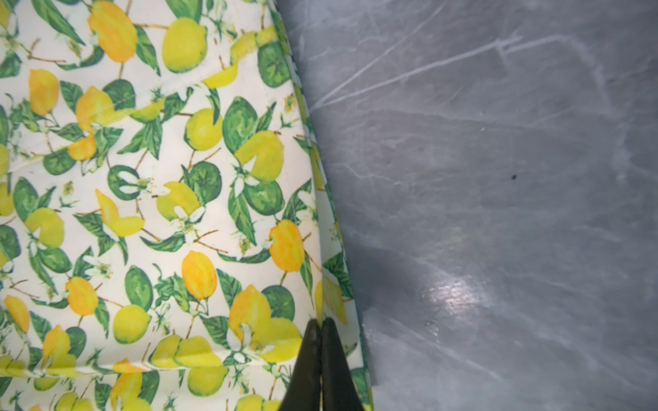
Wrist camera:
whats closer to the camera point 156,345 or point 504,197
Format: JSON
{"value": "point 504,197"}
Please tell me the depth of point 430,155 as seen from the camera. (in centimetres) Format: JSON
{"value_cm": 10.5}
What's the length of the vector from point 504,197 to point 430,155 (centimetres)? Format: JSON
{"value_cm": 3.5}
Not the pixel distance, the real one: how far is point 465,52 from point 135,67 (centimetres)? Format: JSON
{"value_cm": 16.5}
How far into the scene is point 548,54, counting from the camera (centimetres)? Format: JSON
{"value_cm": 9.3}
